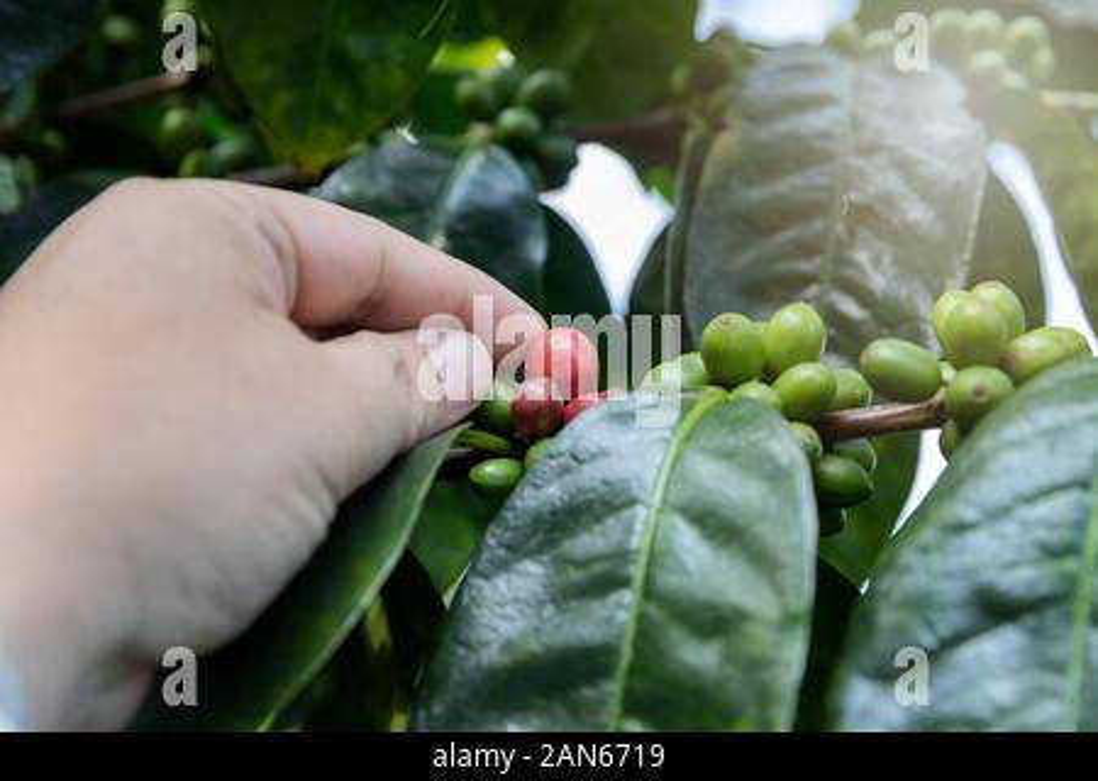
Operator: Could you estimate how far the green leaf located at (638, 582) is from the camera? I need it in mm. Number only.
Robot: 403
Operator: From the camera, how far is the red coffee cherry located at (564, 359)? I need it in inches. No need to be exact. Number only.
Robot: 18
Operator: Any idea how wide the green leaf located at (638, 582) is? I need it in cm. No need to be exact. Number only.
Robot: 7
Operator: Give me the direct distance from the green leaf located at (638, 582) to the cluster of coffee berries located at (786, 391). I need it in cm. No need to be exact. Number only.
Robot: 6
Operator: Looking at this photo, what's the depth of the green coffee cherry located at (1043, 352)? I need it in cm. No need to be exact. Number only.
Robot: 44
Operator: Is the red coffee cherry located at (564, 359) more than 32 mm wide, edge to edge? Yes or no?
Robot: No
